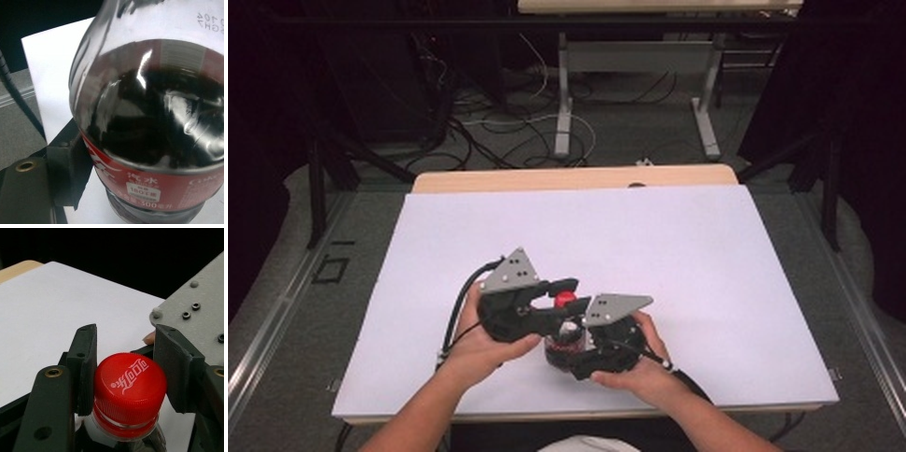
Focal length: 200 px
Along the viewing direction, how far away is the small cola bottle @ x=167, y=116? In centimeters, please. Number only. -> 5.3
Estimate the distance that separates the surface at x=163, y=207 and the small cola bottle @ x=167, y=116. In centimeters, please. Number only. -> 3.3
the depth at the surface at x=59, y=164? In centimeters, please. Number only. -> 7.1
Let me check the distance from the surface at x=14, y=169 to the surface at x=148, y=208. In centimeters, please. Number only. -> 4.5
Measure the straight-line distance from the surface at x=53, y=74 to the surface at x=200, y=165. In centimeters, please. Number only. -> 30.7
Quick one: depth of the surface at x=14, y=169? In centimeters, please. Number only. -> 6.6
Can you tell how far the surface at x=53, y=74 is from the camera? In centimeters, please. Number only. -> 32.8
